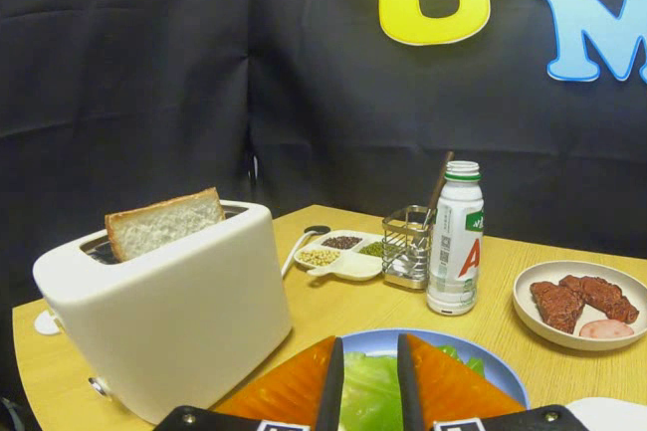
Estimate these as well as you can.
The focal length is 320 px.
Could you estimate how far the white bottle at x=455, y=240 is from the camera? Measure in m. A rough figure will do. 0.33 m
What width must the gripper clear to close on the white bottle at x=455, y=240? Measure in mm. 55 mm
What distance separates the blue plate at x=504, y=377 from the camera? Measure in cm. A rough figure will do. 22 cm
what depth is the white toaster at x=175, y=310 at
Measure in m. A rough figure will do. 0.17 m
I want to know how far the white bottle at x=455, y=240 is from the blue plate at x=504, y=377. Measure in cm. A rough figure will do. 17 cm
